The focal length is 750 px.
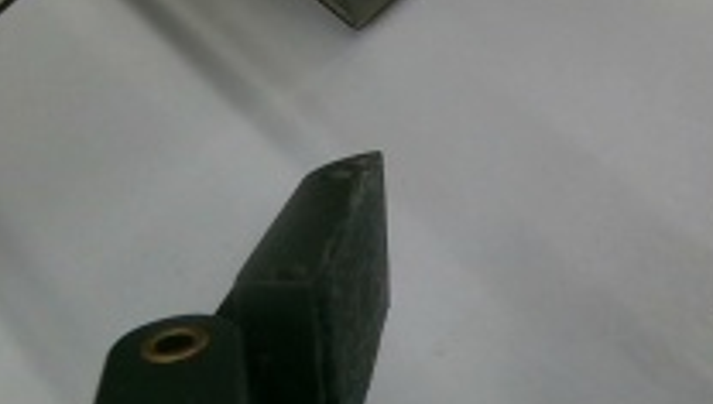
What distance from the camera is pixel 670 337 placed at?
14.3 centimetres

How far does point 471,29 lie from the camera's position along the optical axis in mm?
182

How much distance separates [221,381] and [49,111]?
15.6 centimetres

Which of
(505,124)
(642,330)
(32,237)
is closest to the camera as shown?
(642,330)

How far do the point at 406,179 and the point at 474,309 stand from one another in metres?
0.03

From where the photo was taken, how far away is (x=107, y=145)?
0.20 m

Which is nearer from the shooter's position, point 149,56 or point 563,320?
point 563,320

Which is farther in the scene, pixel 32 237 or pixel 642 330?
pixel 32 237

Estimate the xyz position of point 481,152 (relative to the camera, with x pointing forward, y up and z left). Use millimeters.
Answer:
(169, 11, -29)

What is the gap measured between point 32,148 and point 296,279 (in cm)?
14.7

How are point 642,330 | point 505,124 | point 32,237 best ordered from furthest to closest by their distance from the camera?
point 32,237
point 505,124
point 642,330

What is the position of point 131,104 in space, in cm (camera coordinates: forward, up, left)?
(19.8, 2.5, 5.4)

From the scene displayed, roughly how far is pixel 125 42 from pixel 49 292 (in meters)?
0.07

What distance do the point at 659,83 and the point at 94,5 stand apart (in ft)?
0.49

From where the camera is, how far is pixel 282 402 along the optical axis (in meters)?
0.08

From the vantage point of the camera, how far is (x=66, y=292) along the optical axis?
182 millimetres

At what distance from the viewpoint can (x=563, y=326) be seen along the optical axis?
149mm

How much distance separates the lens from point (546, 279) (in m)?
0.15

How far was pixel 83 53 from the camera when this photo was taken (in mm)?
208

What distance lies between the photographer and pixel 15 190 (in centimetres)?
19.7

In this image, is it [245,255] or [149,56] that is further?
[149,56]

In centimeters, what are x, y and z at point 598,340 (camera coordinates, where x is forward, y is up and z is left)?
(14.7, -2.8, -4.9)

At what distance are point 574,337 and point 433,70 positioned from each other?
7.2 centimetres
